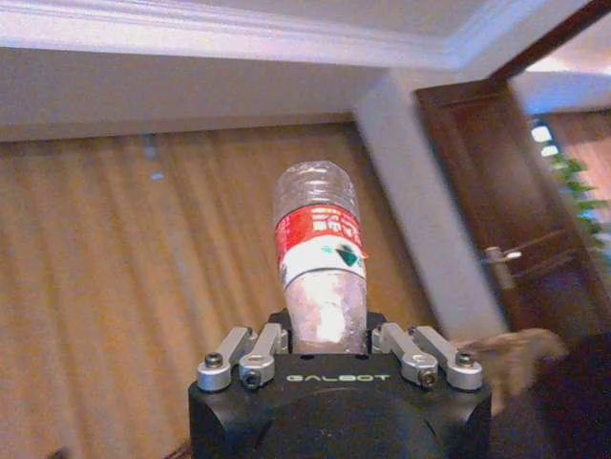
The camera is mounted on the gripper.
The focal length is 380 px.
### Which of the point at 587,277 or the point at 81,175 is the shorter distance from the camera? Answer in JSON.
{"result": "point at 81,175"}

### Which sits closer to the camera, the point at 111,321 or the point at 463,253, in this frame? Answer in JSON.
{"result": "point at 111,321"}

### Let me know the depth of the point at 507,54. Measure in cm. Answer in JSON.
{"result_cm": 204}

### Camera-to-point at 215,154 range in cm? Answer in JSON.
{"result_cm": 200}

